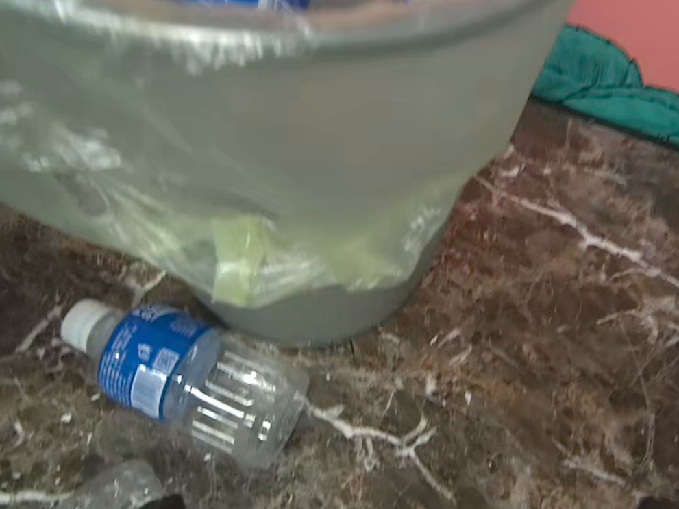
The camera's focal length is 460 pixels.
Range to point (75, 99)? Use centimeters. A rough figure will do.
around 12 centimeters
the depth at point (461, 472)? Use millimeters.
around 325 millimeters
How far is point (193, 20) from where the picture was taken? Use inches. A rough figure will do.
around 4 inches
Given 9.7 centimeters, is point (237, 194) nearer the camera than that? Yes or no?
no
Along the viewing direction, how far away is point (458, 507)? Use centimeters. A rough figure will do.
around 31 centimeters
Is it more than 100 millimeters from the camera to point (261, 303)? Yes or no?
yes
